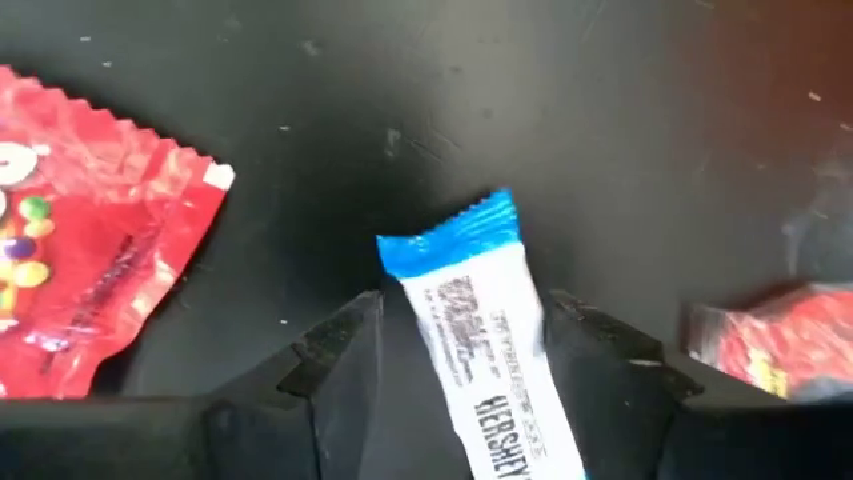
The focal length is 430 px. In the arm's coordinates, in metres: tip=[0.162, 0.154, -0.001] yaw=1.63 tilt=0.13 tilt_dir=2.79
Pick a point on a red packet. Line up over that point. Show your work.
Red packet: at (80, 254)
Going straight down, the gripper lands at: (467, 309)
Error right in the image ≈ -0.081 m
Error up in the image ≈ 0.020 m
Image right, in the arm's axes = (cos(yaw), sin(yaw)) = (cos(1.63), sin(1.63)) = (-0.059, 0.998)
Image up, in the arm's axes = (-sin(yaw), cos(yaw)) = (-0.998, -0.059)
Move = error right * image right + error up * image up = -0.081 * (-0.059, 0.998) + 0.020 * (-0.998, -0.059) = (-0.015, -0.082) m
New position = tip + move = (0.162, 0.154) + (-0.015, -0.082) = (0.147, 0.072) m
Distance to move = sqrt((-0.015)^2 + (-0.082)^2) = 0.083 m
Lined up before moving (within 0.02 m)? 0.083 >= 0.02, so no
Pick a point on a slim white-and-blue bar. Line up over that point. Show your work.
Slim white-and-blue bar: at (483, 350)
Going straight down, the gripper lands at: (467, 309)
Error right in the image ≈ 0.004 m
Error up in the image ≈ -0.007 m
Image right, in the arm's axes = (cos(yaw), sin(yaw)) = (cos(1.63), sin(1.63)) = (-0.059, 0.998)
Image up, in the arm's axes = (-sin(yaw), cos(yaw)) = (-0.998, -0.059)
Move = error right * image right + error up * image up = 0.004 * (-0.059, 0.998) + (-0.007) * (-0.998, -0.059) = (0.007, 0.004) m
New position = tip + move = (0.162, 0.154) + (0.007, 0.004) = (0.169, 0.158) m
Distance to move = sqrt(0.007^2 + 0.004^2) = 0.008 m
Lined up before moving (within 0.02 m)? 0.008 < 0.02, so yes
